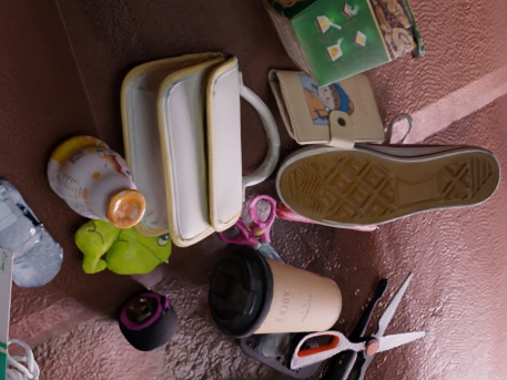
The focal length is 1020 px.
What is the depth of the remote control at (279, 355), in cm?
114.9
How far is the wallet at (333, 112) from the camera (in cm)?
100.8
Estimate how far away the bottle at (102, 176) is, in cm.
87.8
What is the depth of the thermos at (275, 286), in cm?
106.7
